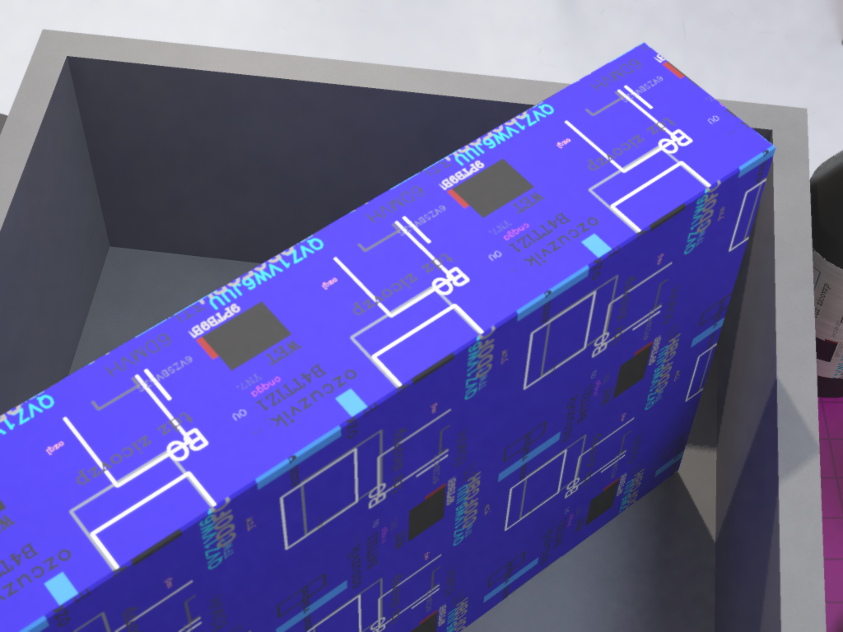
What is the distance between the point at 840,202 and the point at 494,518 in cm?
18.1

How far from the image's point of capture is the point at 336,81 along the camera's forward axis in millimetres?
588

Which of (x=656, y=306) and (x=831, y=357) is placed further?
(x=831, y=357)

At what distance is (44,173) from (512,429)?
22.0 cm

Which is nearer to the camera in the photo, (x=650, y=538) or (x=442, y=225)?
(x=442, y=225)

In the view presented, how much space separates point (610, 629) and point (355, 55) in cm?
138.5

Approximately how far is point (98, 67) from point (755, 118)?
10.04 inches

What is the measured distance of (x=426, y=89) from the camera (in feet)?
1.924

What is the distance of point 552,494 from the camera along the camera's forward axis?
1.782ft

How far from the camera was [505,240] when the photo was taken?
442mm

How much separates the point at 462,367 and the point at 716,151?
10.9 centimetres

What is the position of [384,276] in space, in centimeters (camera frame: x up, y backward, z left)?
(1.1, -43.3, 1.1)

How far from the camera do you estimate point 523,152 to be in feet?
1.520

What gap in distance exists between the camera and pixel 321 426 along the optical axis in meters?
0.403

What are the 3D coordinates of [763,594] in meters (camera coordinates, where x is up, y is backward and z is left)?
(-0.089, -0.489, -0.110)

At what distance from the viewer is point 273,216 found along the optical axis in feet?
2.152

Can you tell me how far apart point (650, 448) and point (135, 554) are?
0.256 metres

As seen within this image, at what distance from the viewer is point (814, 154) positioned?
1.801 m

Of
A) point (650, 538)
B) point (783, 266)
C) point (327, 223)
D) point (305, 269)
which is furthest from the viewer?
point (327, 223)

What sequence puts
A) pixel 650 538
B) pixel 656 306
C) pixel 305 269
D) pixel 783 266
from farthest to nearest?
pixel 650 538, pixel 783 266, pixel 656 306, pixel 305 269

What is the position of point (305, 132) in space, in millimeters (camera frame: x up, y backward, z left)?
(74, -611, 46)

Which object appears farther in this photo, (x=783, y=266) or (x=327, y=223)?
(x=327, y=223)

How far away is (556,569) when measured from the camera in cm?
59.5
